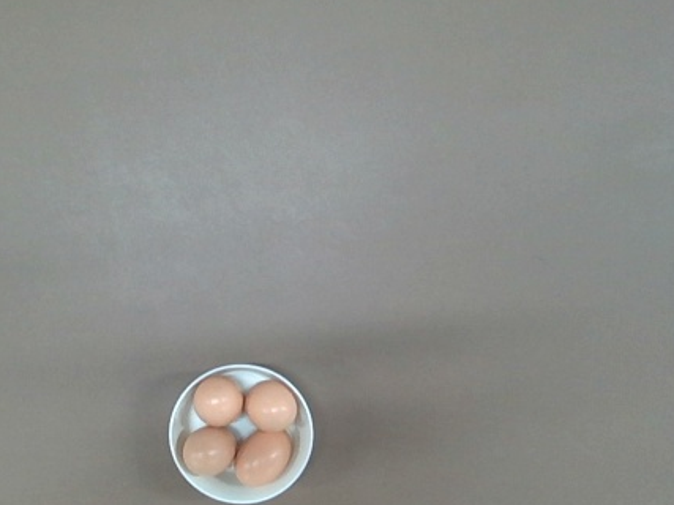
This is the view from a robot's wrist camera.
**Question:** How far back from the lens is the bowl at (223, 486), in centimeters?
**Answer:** 52.6 centimeters

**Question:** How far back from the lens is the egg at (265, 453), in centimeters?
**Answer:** 50.7 centimeters

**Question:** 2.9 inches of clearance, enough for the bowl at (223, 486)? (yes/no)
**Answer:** no

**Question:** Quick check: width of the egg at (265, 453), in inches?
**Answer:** 1.8 inches

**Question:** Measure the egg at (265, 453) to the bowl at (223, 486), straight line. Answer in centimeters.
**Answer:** 5.2 centimeters

